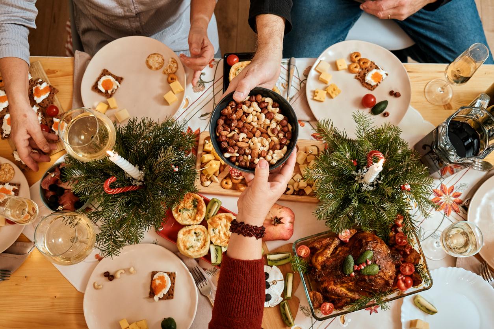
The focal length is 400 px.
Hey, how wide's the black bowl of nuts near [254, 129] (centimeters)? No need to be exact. Around 18 centimeters across.
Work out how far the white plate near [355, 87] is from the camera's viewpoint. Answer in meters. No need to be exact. The camera is 1.10 meters from the white plate near [355, 87].
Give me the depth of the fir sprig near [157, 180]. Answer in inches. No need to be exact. Looks like 33 inches.
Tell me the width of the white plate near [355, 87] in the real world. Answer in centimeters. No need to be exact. Maybe 26 centimeters.
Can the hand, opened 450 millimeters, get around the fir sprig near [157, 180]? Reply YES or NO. YES
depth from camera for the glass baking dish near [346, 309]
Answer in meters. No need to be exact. I'd say 0.92 meters.
